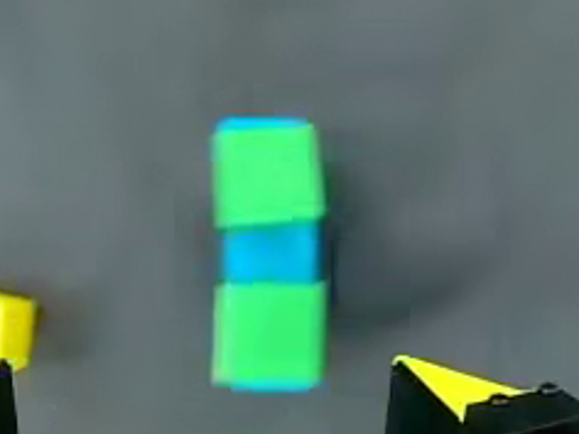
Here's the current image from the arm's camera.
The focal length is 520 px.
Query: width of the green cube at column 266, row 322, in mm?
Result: 33
